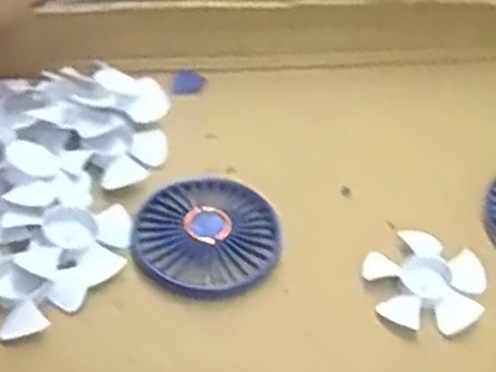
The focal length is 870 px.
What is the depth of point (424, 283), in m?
0.508
